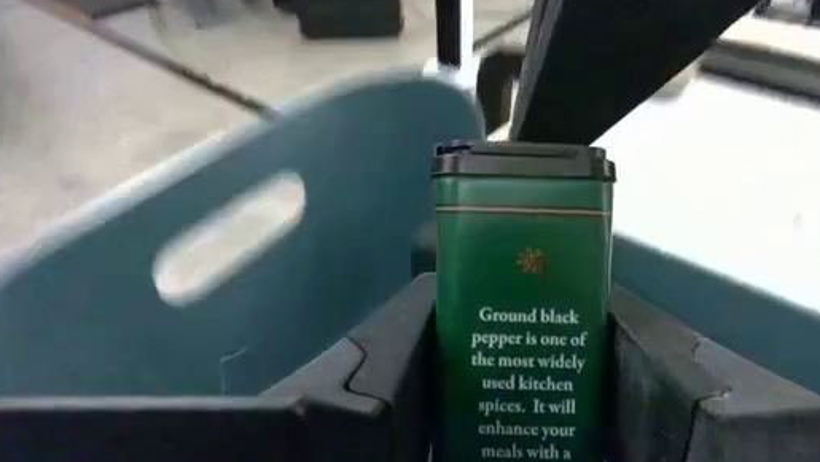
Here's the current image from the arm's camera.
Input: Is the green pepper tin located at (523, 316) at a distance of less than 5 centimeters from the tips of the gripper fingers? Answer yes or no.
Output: Yes
